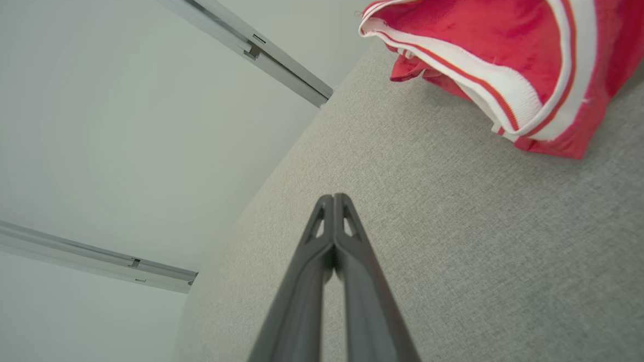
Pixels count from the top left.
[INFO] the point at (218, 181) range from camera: 97 centimetres
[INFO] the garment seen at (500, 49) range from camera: 16 centimetres
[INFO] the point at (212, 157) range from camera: 91 centimetres
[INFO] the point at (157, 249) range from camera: 113 centimetres
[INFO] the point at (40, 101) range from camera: 71 centimetres
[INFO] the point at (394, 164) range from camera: 26 centimetres
